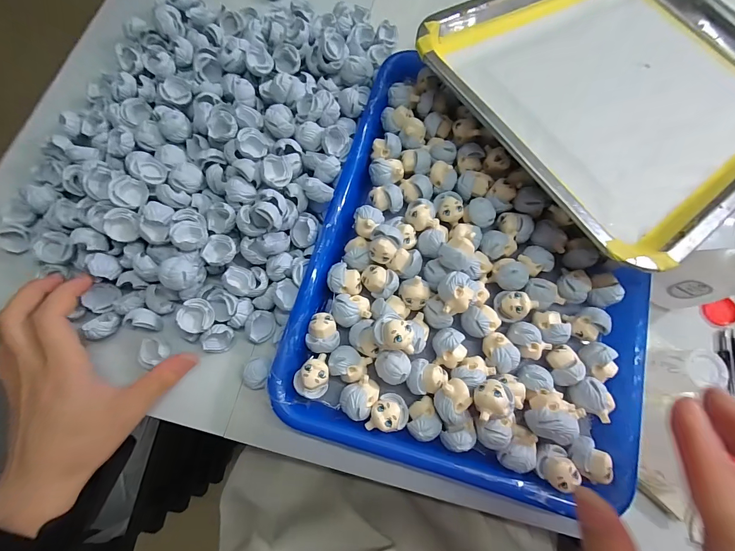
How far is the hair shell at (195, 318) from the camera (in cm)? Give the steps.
Opposite edges: (175, 316), (215, 315)
Physical size ≈ 2.9 cm
Size in the image = √((215 - 175)² + (316 - 315)²) = 40 px
Focal length ≈ 330 px
Depth = focal length · physical size / size in the image = 330 · 2.9 / 40 = 23.9 cm
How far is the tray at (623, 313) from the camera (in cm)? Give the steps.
Opposite edges: (416, 52), (293, 425)
Physical size ≈ 30.1 cm
Size in the image = √((416 - 293)² + (425 - 52)²) = 393 px
Depth = focal length · physical size / size in the image = 330 · 30.1 / 393 = 25.3 cm
